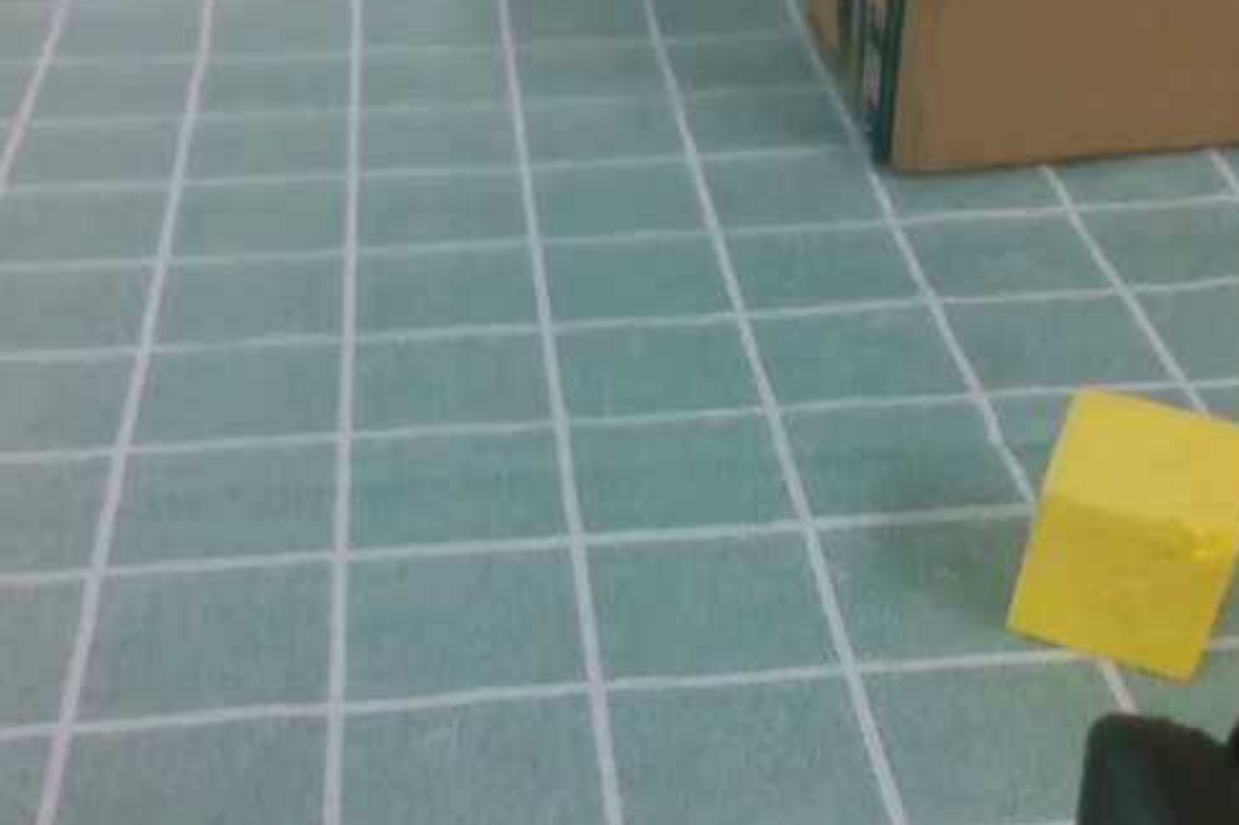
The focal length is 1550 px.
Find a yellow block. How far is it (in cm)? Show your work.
Pixel: (1147, 487)
Endpoints: (1101, 657), (1173, 410)
Size in pixels = √((1173 - 1101)² + (657 - 410)²) = 257 px
Real size ≈ 4.8 cm
Depth = focal length × real size / size in pixels = 1550 × 4.8 / 257 = 28.9 cm
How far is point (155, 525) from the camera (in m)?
0.329
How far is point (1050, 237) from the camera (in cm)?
41.1
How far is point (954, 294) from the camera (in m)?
0.392
